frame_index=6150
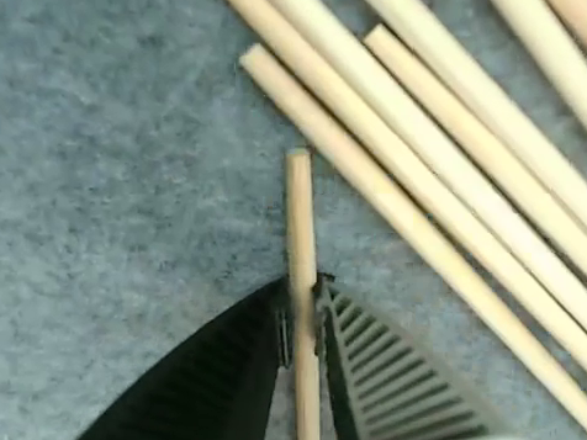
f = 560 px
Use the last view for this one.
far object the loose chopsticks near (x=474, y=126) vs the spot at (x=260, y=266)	spot at (x=260, y=266)
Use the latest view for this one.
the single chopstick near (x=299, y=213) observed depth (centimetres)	10.6
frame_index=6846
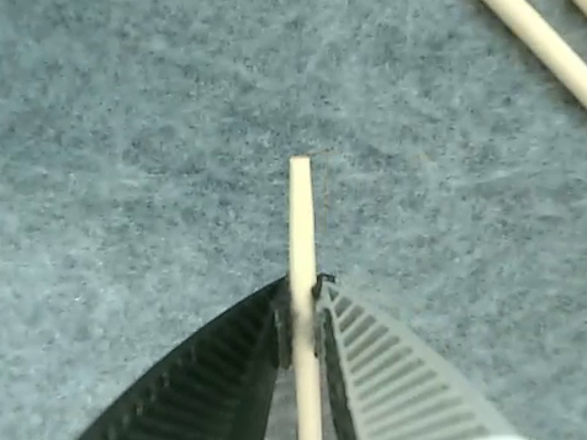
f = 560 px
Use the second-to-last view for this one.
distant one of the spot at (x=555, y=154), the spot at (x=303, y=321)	spot at (x=303, y=321)
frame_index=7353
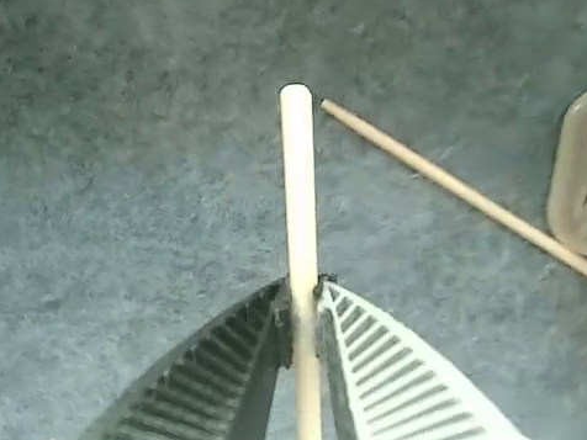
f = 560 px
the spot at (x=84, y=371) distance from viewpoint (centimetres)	27.3
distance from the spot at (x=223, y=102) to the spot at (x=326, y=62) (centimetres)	5.1
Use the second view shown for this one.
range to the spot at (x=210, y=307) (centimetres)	14.1
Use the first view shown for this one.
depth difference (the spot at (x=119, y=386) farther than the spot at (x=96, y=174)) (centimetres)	3.1
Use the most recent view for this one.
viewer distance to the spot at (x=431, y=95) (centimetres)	25.2
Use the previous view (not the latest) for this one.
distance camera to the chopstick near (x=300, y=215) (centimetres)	12.9
